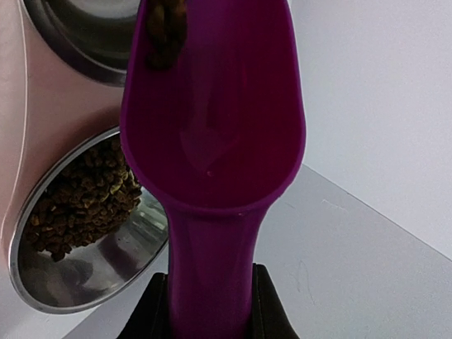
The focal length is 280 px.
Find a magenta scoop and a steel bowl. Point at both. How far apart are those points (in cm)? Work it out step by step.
Magenta scoop: pixel (214, 124), depth ≈ 11.3 cm
Steel bowl: pixel (97, 270), depth ≈ 18.3 cm
Difference in the image plane ≈ 12.9 cm
Depth difference = 18.3 − 11.3 = 7.0 cm
Total distance = √(difference in the image plane² + depth difference²) = √(12.9² + 7.0²) = 14.7 cm
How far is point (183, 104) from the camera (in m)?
0.112
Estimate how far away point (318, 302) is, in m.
0.385
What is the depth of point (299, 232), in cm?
46.6
